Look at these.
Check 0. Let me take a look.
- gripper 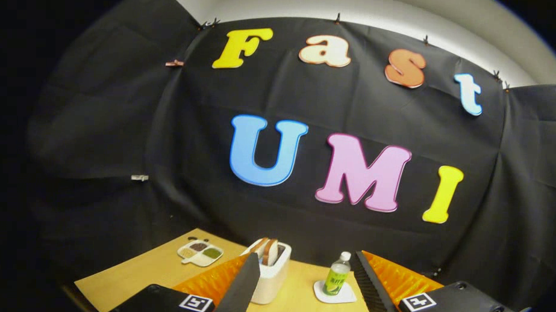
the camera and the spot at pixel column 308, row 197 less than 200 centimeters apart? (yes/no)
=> Yes.
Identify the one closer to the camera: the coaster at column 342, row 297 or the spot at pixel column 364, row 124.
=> The coaster at column 342, row 297.
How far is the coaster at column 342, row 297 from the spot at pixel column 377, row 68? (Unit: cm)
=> 102.6 centimeters.
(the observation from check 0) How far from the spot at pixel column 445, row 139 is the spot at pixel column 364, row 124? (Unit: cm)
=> 37.8 centimeters.
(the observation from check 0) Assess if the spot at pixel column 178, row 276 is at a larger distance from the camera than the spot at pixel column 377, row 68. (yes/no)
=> No.
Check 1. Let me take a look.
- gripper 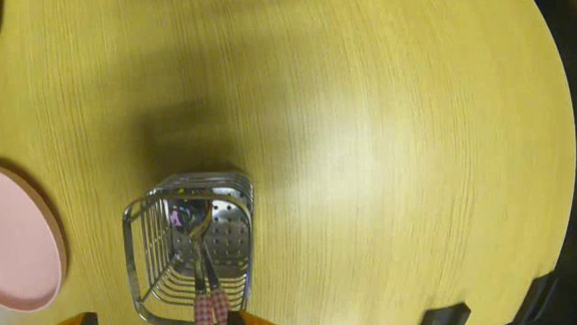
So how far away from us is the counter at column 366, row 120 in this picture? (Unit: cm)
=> 26.9 centimeters.
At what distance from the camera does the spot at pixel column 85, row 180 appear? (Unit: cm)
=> 26.7 centimeters.
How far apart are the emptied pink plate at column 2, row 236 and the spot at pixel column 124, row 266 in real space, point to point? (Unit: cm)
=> 16.8 centimeters.
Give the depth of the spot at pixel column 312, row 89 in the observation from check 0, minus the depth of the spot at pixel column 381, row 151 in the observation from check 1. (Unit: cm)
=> 49.3 centimeters.
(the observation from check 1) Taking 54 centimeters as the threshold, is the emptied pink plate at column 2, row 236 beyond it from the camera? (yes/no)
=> No.
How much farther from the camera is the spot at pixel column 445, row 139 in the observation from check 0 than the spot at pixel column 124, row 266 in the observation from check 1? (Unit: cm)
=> 33.1 centimeters.
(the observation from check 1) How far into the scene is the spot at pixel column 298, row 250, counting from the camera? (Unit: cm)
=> 28.4 centimeters.
